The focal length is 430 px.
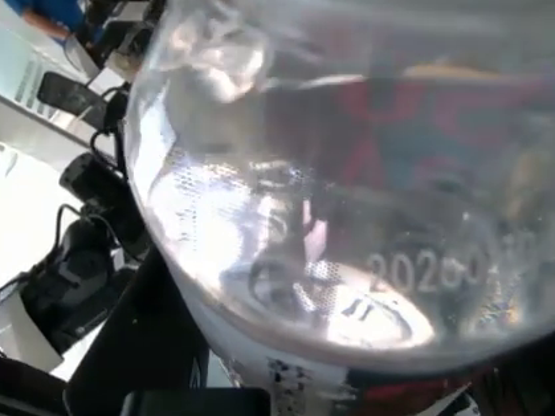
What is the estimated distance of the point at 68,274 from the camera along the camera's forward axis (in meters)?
0.514

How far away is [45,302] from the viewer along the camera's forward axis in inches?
20.24

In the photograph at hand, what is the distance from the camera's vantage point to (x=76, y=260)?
511mm

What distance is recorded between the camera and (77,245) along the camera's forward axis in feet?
1.680

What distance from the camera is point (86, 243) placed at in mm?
517
